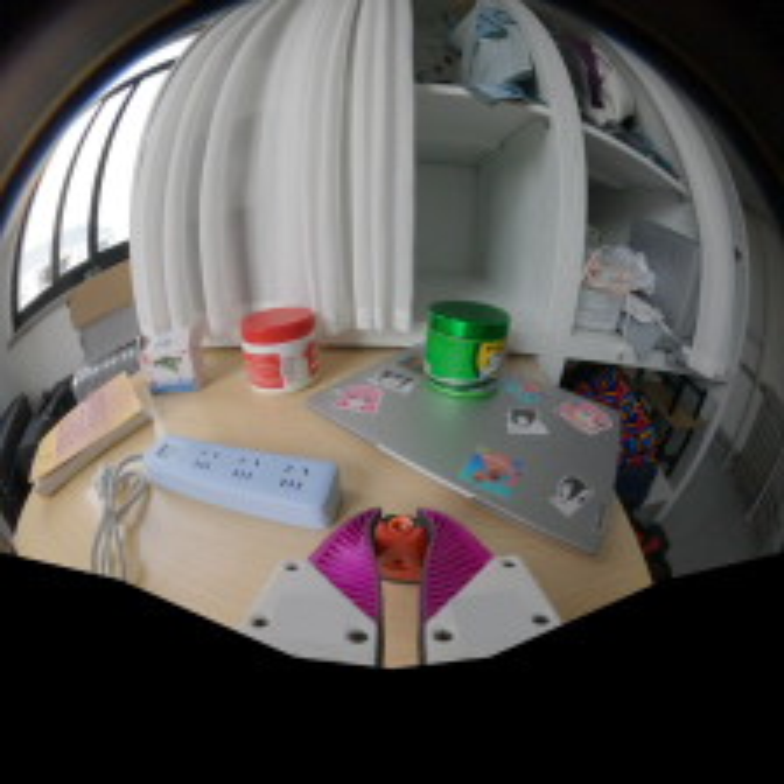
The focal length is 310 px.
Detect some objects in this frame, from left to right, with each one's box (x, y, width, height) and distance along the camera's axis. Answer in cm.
- cardboard box: [136, 322, 70, 74]; 34.2 cm
- blue power strip: [144, 438, 196, 90]; 19.6 cm
- red and white jar: [242, 308, 76, 84]; 32.7 cm
- silver laptop: [308, 346, 312, 207]; 24.2 cm
- green jar: [424, 301, 87, 98]; 29.1 cm
- colorful patterned bag: [574, 368, 84, 98]; 53.1 cm

